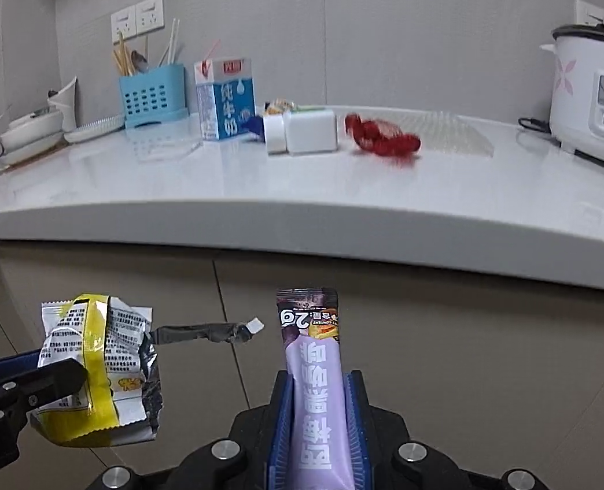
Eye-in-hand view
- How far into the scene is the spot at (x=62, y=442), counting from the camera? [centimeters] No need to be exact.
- around 13 cm
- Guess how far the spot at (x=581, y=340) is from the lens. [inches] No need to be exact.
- around 9 in
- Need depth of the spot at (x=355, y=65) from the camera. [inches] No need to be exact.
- around 26 in
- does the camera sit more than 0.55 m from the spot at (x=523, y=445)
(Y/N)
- N
